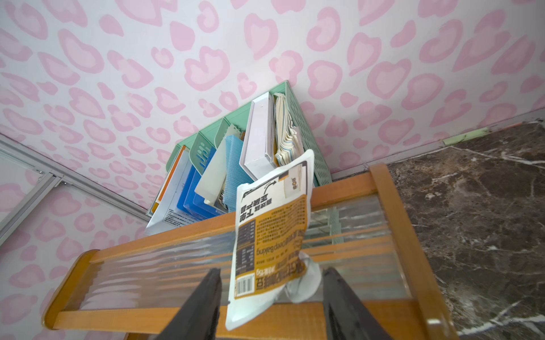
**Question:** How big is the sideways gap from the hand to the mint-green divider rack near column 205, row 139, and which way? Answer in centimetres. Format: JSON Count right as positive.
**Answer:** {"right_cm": -16.8}

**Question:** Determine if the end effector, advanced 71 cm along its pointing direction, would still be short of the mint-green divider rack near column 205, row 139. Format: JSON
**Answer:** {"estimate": false}

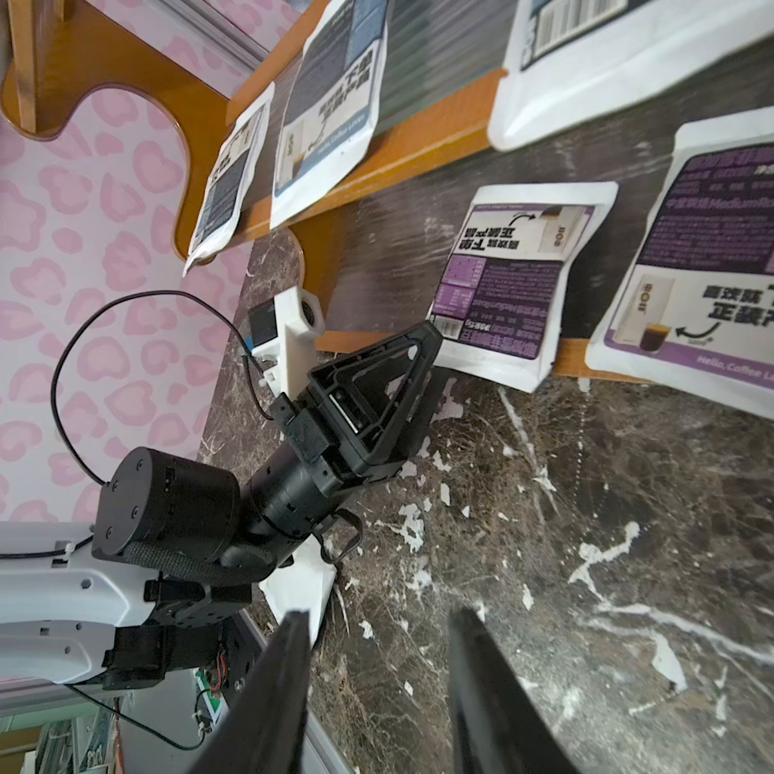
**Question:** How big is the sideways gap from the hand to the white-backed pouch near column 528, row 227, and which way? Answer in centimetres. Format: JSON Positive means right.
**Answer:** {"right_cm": 9.2}

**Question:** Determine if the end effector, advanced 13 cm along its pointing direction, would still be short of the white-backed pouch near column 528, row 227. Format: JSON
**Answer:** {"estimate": true}

